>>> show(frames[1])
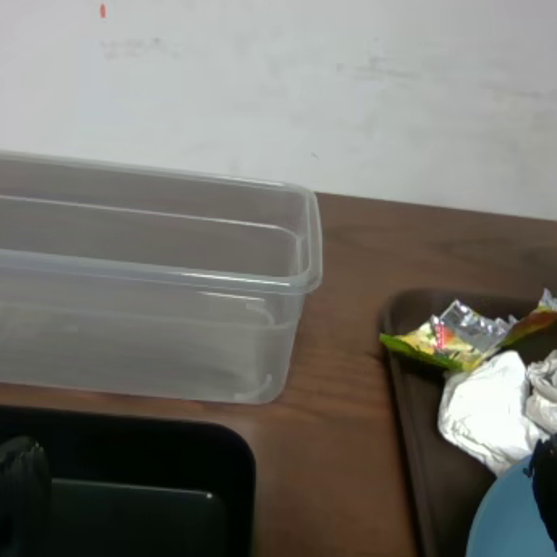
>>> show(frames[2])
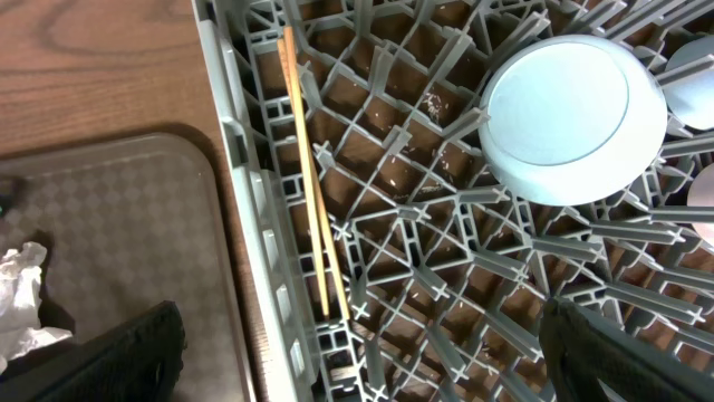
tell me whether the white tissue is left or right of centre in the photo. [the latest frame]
left

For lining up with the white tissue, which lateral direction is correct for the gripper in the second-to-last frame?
right

